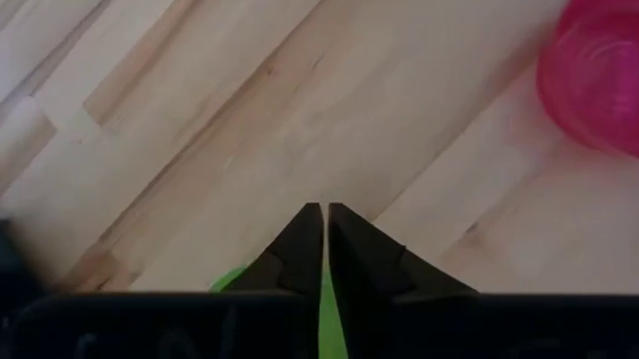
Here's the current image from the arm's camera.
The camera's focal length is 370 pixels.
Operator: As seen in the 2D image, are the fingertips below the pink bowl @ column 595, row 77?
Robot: yes
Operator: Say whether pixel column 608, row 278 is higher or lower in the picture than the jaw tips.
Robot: lower
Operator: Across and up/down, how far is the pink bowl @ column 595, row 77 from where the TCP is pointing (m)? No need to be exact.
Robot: right 0.18 and up 0.02
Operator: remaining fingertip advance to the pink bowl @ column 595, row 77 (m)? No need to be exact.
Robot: 0.14
